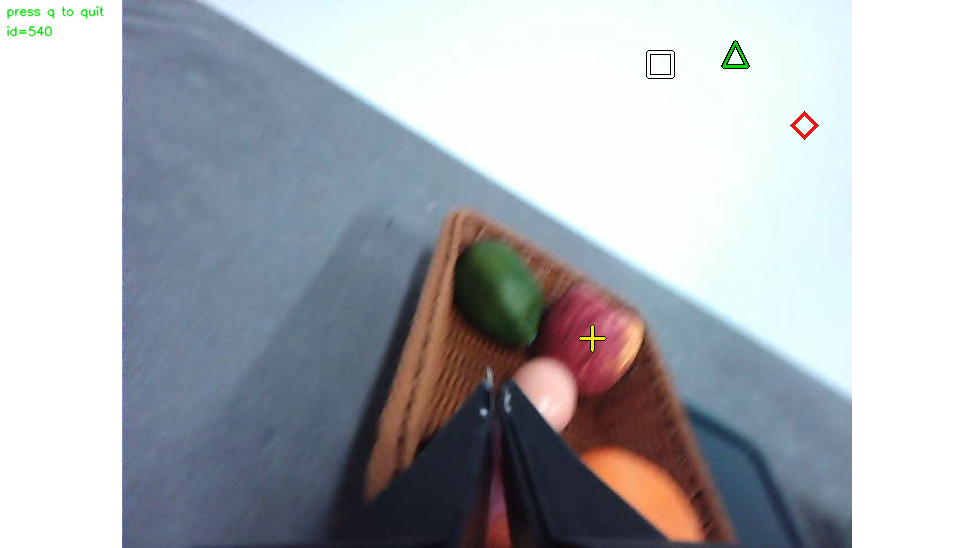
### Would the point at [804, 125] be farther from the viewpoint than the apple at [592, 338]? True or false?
true

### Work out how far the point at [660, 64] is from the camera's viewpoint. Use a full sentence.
The point at [660, 64] appears at a camera distance of 66.0 cm.

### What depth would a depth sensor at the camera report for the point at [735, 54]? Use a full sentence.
The depth of the point at [735, 54] is 65.3 cm.

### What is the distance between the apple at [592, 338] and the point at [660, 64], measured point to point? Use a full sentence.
Measured point to point, the apple at [592, 338] and the point at [660, 64] are 45.4 cm apart.

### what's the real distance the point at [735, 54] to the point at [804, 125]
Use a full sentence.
The distance separating the point at [735, 54] and the point at [804, 125] is roughly 14.2 cm.

